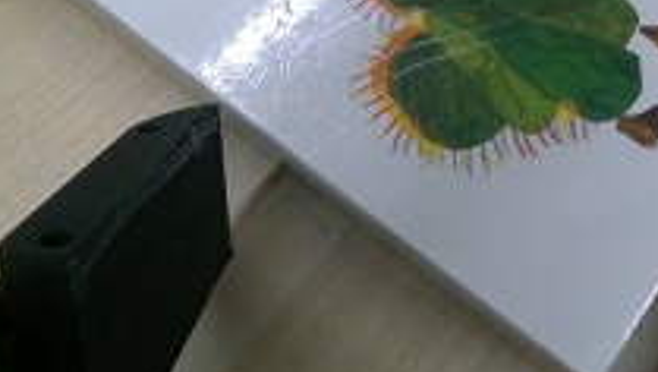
Measured from the camera, the spot at pixel (618, 133) is 8.1 cm away.
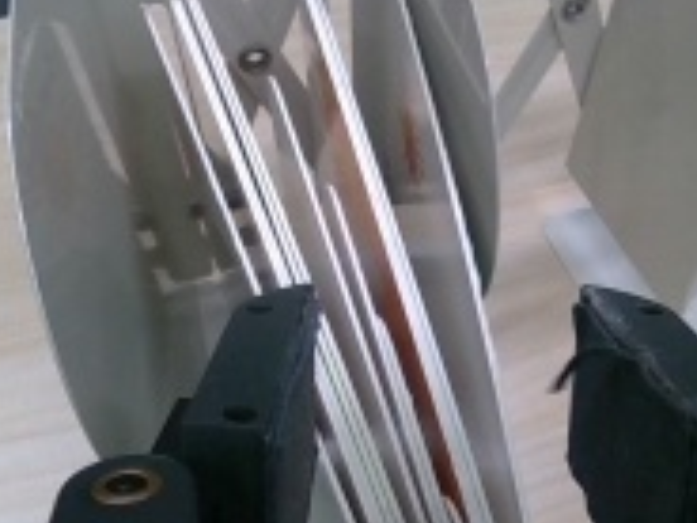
Measured from the camera, the spot at pixel (554, 422) is 27.1 cm away.
